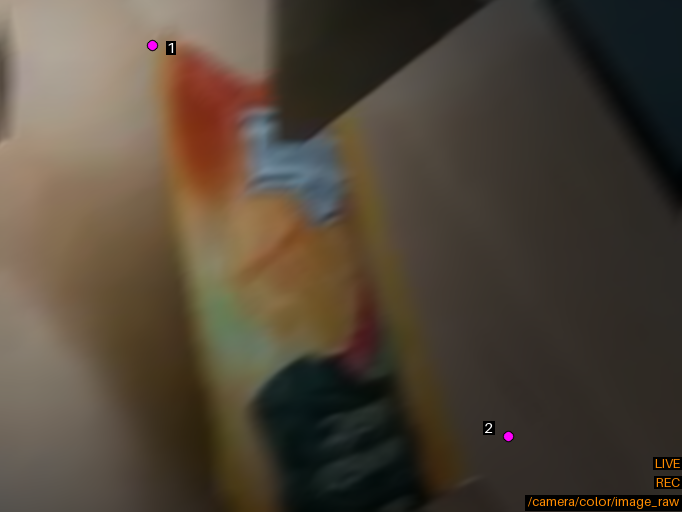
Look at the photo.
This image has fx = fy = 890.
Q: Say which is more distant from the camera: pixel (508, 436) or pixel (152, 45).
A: Pixel (508, 436)
